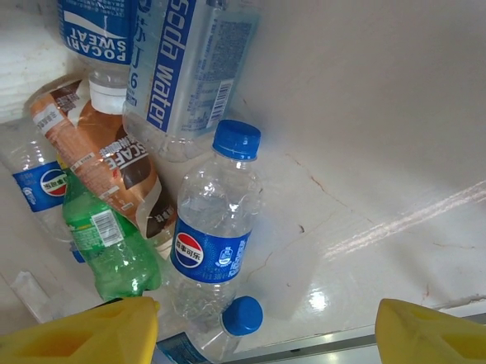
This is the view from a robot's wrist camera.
(1) Horizontally speaking, is the Pepsi bottle located at (x=210, y=239) right of the tool tip?
Solution: no
(2) Gripper needs to face the small bottle located at (x=242, y=315). What's the shift across and up/down? No need to be exact. Reply in plain English.
Solution: 19 millimetres to the left and 131 millimetres down in the gripper's own frame.
(3) Given the gripper's current pointing direction, how far ahead of the fingertips is the Pepsi bottle located at (x=210, y=239)? No need to be exact. Reply in plain English.
Solution: Estimated 115 millimetres.
(4) Going 50 millimetres along the direction the fingers point: short of the small bottle located at (x=242, y=315) still?
Solution: yes
